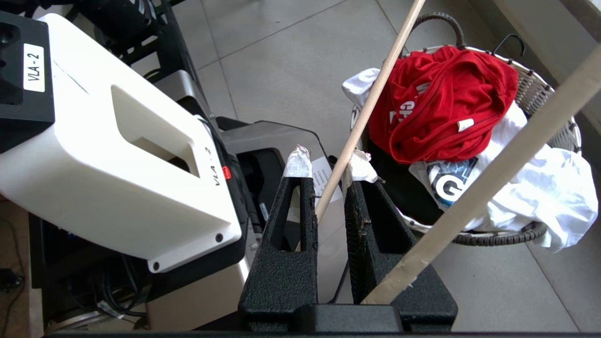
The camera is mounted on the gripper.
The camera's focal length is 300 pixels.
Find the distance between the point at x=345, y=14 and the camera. About 112.3cm from the camera.
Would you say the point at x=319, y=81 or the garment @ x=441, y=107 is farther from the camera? That would be the point at x=319, y=81.
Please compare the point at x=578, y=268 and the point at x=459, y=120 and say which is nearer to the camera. The point at x=459, y=120, by the look of it.
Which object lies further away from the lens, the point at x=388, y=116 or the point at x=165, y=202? It's the point at x=388, y=116.
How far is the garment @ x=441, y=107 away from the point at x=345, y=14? Roughly 79.5cm.
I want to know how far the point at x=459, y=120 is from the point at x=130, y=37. The distance is about 58.4cm.
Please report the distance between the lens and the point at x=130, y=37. 55.1cm from the camera.
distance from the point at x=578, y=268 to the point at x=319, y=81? Roughly 87.9cm.
